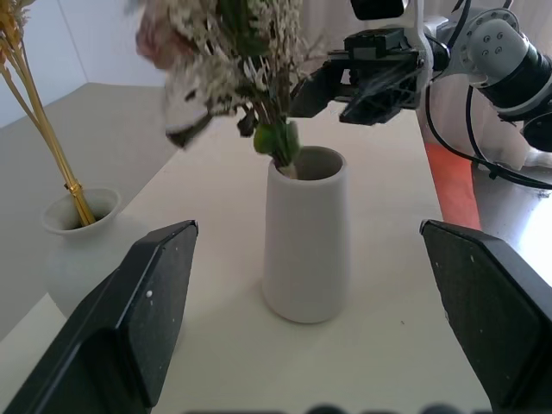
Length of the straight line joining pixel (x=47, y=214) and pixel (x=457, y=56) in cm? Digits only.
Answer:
36.0
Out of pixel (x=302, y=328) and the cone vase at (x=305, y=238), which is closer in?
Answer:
cone vase at (x=305, y=238)
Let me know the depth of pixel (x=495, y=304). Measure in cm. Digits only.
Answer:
6.8
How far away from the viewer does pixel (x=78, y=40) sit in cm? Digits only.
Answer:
81.5
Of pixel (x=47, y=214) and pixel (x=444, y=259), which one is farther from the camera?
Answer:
pixel (x=47, y=214)
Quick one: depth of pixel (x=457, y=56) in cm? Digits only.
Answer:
31.5
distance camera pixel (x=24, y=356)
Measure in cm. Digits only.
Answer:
27.8
